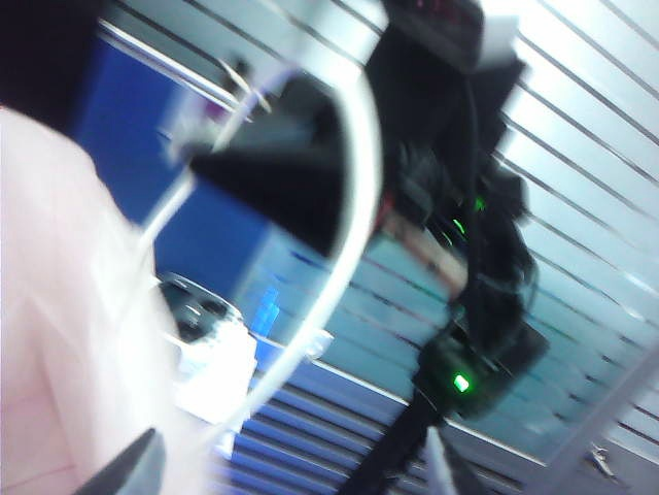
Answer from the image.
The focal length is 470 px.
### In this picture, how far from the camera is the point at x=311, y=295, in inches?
35

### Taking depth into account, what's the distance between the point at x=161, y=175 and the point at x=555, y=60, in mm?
663

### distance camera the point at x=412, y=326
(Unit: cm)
92

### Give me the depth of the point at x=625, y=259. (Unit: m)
0.91

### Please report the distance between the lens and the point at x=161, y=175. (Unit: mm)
755

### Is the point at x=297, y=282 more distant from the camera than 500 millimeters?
yes

